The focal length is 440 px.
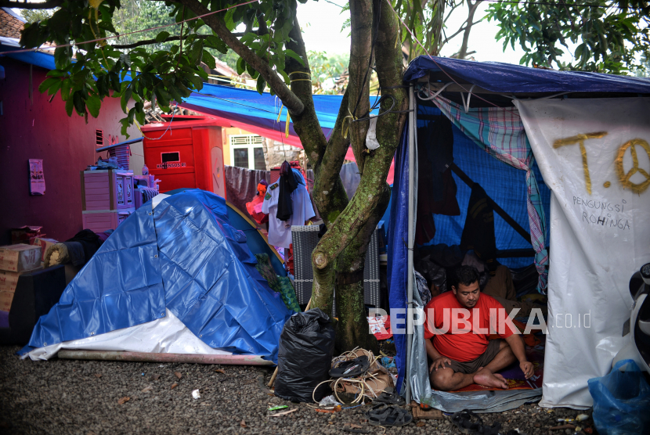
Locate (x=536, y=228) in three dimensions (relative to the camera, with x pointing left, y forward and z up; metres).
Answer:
(-1.67, 3.50, -0.08)

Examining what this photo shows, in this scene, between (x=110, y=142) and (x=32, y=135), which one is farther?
(x=110, y=142)

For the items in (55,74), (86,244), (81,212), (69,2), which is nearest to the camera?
(69,2)

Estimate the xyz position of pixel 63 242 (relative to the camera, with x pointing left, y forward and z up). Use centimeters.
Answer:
(305, 517, -30)

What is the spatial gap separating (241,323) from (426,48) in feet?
10.4

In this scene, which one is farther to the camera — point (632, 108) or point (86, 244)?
point (86, 244)

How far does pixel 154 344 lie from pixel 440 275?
2.99m

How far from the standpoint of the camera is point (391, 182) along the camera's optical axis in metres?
9.60

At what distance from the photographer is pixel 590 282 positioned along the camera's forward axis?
10.6ft

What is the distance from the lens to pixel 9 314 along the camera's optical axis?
468 centimetres

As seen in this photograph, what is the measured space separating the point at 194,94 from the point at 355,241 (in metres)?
3.96

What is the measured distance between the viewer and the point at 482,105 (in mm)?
3830

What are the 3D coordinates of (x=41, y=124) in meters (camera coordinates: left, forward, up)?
(4.15, 6.48, 1.36)

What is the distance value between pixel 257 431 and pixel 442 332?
1716 mm

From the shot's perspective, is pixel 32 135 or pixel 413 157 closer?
pixel 413 157

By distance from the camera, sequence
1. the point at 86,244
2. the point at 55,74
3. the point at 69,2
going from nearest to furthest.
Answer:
the point at 69,2 → the point at 55,74 → the point at 86,244

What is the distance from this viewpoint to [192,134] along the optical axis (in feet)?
33.8

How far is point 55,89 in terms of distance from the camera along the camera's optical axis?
11.6 feet

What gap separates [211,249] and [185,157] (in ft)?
20.3

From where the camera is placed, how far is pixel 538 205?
11.4 feet

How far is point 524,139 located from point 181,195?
3.69m

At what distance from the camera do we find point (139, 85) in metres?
3.81

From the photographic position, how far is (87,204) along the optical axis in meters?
6.77
